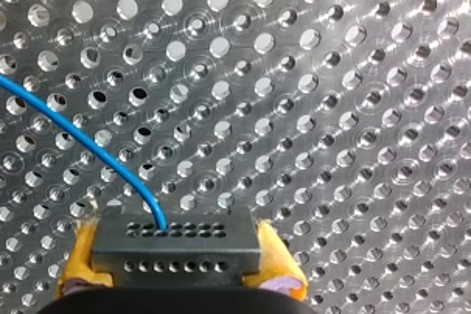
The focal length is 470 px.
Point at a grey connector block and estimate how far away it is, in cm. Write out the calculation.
Pixel: (204, 252)
Edge pixels: (94, 246), (258, 246)
Apparent span = 258 - 94 = 164 px
True span: about 4.1 cm
Depth = focal length * true span / apparent span = 470 * 4.1 / 164 = 11.7 cm
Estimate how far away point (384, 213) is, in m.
0.25
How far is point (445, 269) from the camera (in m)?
0.26
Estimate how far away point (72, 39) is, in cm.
21.4
